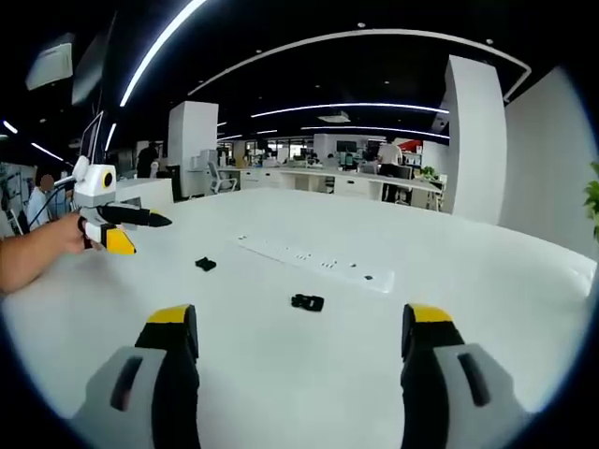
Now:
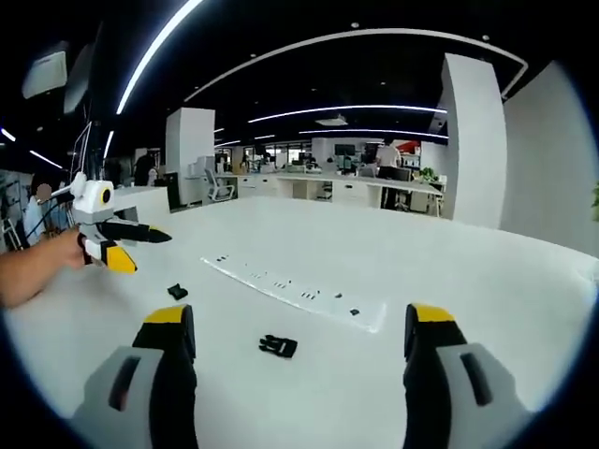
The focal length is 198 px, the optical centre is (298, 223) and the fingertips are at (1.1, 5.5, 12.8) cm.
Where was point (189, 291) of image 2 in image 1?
[217, 263]
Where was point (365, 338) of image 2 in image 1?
[379, 296]
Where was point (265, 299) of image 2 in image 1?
[289, 268]
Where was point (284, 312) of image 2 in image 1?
[309, 278]
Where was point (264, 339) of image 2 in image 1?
[295, 297]
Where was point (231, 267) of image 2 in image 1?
[253, 244]
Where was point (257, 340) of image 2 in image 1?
[289, 298]
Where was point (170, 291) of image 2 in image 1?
[198, 263]
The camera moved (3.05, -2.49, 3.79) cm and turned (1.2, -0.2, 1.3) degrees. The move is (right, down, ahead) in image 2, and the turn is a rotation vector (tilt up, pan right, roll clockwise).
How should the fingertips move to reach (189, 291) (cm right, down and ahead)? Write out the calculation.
Same point in image 1: (217, 263)
Lens distortion: too large to triangulate
Depth ≈ 22.3 cm
Right of the camera ≈ -14.4 cm
Down from the camera ≈ 9.1 cm
From the fingertips = (right, down, depth) − fingertips = (-14.4, 9.1, 22.3) − (1.1, 5.5, 12.8) = (-15.5, 3.6, 9.5) cm
If I closed now, would that point be between the fingertips? no
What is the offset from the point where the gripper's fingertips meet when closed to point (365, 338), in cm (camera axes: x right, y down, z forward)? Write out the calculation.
Same point in image 1: (379, 296)
Lens distortion: too large to triangulate
Depth ≈ 15.8 cm
Right of the camera ≈ 6.4 cm
Down from the camera ≈ 11.0 cm
From the fingertips = (right, down, depth) − fingertips = (6.4, 11.0, 15.8) − (1.1, 5.5, 12.8) = (5.3, 5.5, 3.0) cm
If I closed now, would that point be between the fingertips? no
